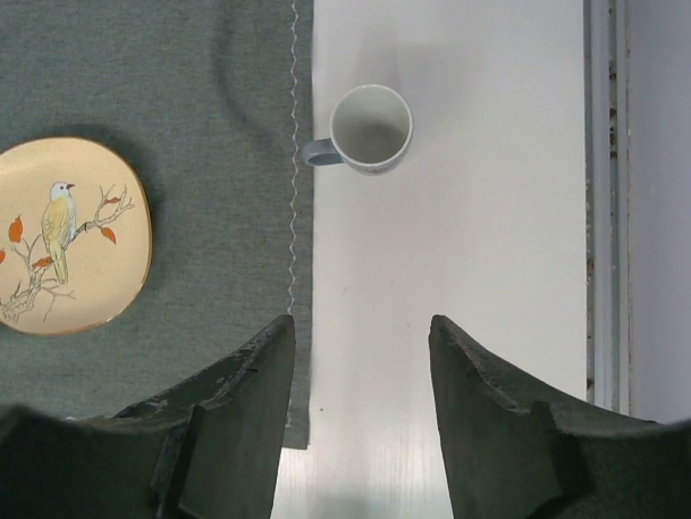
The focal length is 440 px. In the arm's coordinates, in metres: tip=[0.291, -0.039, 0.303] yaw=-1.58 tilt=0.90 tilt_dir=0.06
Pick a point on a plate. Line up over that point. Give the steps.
Plate: at (74, 209)
Where the gripper would land: (385, 291)
Gap right in the image ≈ -0.320 m
Gap up in the image ≈ 0.083 m
Image right, in the arm's axes = (cos(yaw), sin(yaw)) = (cos(-1.58), sin(-1.58)) = (-0.009, -1.000)
Image up, in the arm's axes = (-sin(yaw), cos(yaw)) = (1.000, -0.009)
Move = gap right × image right + gap up × image up = -0.320 × (-0.009, -1.000) + 0.083 × (1.000, -0.009) = (0.086, 0.319) m
Target = tip + move = (0.291, -0.039) + (0.086, 0.319) = (0.377, 0.280) m
Distance to move = √(0.086² + 0.319²) = 0.330 m
Already lined up (within 0.02 m)? 0.330 ≥ 0.02, so no
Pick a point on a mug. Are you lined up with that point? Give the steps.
Mug: at (371, 119)
Where the gripper would land: (385, 291)
Gap right in the image ≈ -0.011 m
Gap up in the image ≈ 0.160 m
Image right, in the arm's axes = (cos(yaw), sin(yaw)) = (cos(-1.58), sin(-1.58)) = (-0.009, -1.000)
Image up, in the arm's axes = (-sin(yaw), cos(yaw)) = (1.000, -0.009)
Move = gap right × image right + gap up × image up = -0.011 × (-0.009, -1.000) + 0.160 × (1.000, -0.009) = (0.160, 0.010) m
Target = tip + move = (0.291, -0.039) + (0.160, 0.010) = (0.451, -0.029) m
Distance to move = √(0.160² + 0.010²) = 0.160 m
Lined up (within 0.02 m)? 0.160 ≥ 0.02, so no
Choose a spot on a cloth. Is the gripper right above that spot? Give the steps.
Cloth: at (190, 85)
Where the gripper would land: (385, 291)
Gap right in the image ≈ -0.203 m
Gap up in the image ≈ 0.213 m
Image right, in the arm's axes = (cos(yaw), sin(yaw)) = (cos(-1.58), sin(-1.58)) = (-0.009, -1.000)
Image up, in the arm's axes = (-sin(yaw), cos(yaw)) = (1.000, -0.009)
Move = gap right × image right + gap up × image up = -0.203 × (-0.009, -1.000) + 0.213 × (1.000, -0.009) = (0.215, 0.201) m
Target = tip + move = (0.291, -0.039) + (0.215, 0.201) = (0.506, 0.162) m
Distance to move = √(0.215² + 0.201²) = 0.294 m
Lined up (within 0.02 m)? 0.294 ≥ 0.02, so no
